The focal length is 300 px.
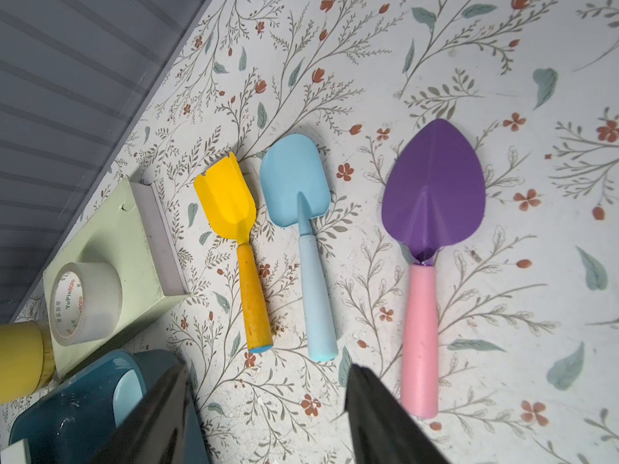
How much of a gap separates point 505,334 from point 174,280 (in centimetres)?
33.4

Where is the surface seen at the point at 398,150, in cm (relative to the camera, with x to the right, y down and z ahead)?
(7.6, -6.8, 27.2)

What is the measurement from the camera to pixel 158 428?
0.218ft

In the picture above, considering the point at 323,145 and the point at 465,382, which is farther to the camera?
the point at 323,145

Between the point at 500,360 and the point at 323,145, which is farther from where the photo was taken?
the point at 323,145

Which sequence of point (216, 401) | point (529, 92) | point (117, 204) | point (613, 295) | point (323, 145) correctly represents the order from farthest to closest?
point (117, 204), point (216, 401), point (323, 145), point (529, 92), point (613, 295)

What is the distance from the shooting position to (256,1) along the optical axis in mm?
358

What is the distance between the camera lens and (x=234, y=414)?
322 millimetres

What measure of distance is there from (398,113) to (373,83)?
1.54 inches

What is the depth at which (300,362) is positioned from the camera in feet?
0.970

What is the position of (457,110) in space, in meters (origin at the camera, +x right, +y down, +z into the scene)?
(0.119, -0.094, 0.256)

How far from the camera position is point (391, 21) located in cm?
28.4

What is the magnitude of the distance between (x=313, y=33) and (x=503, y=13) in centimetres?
17.0

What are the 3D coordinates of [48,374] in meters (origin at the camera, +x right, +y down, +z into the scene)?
(-0.423, 0.216, 0.437)

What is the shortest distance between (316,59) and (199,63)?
0.625 feet

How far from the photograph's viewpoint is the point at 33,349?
415mm

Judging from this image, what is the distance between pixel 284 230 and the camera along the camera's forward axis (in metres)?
0.316

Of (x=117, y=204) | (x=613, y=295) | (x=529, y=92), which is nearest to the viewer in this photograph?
(x=613, y=295)

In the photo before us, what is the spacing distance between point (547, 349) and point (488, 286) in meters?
0.047

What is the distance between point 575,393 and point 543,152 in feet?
0.486

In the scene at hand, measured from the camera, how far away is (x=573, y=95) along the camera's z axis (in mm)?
226

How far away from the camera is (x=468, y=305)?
0.796ft

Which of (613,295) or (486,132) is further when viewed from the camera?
(486,132)
